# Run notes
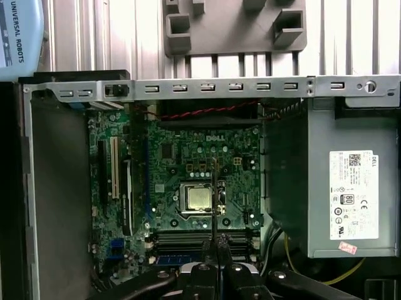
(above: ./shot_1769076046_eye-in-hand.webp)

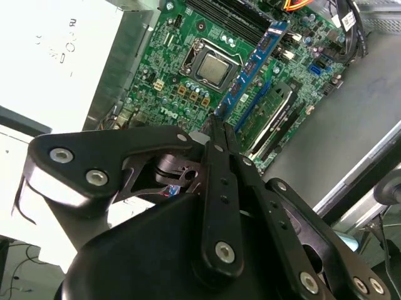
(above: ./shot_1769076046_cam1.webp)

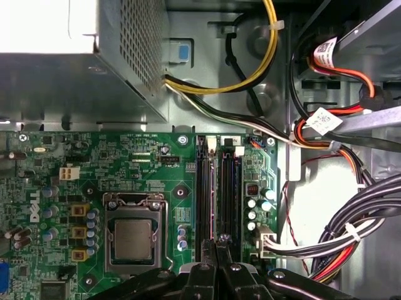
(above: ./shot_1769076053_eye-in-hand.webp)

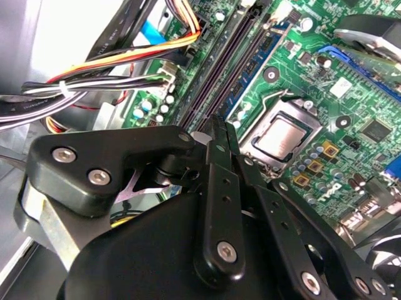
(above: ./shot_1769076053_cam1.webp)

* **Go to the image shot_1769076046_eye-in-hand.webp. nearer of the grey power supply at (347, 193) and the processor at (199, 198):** grey power supply
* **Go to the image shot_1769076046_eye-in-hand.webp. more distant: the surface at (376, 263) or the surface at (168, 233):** surface at (168, 233)
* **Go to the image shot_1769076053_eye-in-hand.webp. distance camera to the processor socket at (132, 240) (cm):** 20.0
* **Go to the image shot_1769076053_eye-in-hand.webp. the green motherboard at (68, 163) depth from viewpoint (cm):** 20.5
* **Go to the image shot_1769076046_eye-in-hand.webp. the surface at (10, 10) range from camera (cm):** 32.3
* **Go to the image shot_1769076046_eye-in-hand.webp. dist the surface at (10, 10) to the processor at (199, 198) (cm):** 35.5
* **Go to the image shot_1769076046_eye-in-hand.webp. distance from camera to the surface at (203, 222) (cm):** 35.8
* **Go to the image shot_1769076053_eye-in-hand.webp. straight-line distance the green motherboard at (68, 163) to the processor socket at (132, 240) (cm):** 8.4
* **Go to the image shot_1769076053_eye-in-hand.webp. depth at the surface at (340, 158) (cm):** 22.2
